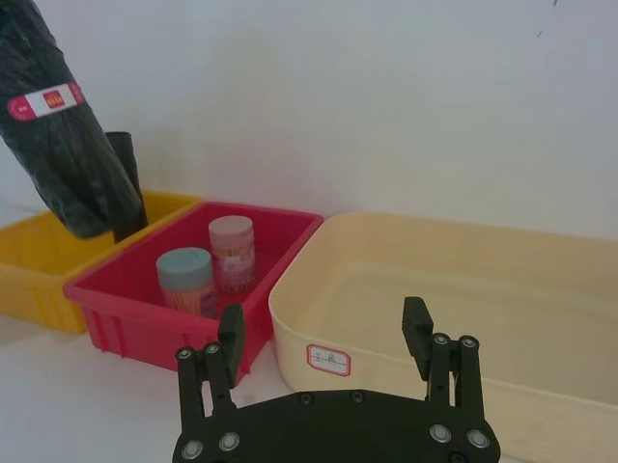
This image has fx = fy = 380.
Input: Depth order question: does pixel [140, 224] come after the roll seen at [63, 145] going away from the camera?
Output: Yes.
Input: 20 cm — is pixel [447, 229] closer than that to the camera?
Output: No.
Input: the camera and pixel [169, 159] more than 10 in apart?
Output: Yes.
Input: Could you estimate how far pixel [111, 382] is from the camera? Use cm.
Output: 32.1 cm.
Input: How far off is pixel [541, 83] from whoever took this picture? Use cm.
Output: 36.1 cm.
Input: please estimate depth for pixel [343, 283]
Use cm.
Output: 45.4 cm.
